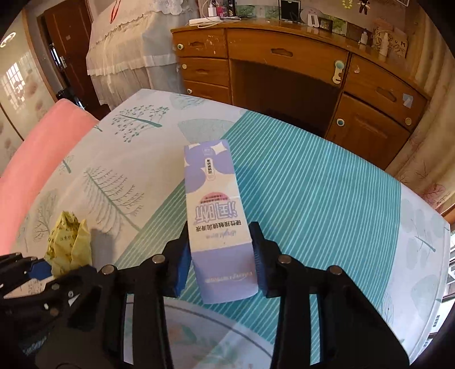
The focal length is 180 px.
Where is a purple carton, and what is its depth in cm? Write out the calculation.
Pixel: (217, 216)
Endpoints: (188, 226), (245, 217)
Span in the image = √((245 - 188)² + (226 - 217)²) = 58 px
Physical span ≈ 3.4 cm
Depth = focal length × physical span / span in the image = 180 × 3.4 / 58 = 10.6 cm
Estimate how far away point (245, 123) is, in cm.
20.4
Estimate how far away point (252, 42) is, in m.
0.53
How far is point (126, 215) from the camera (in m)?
0.15
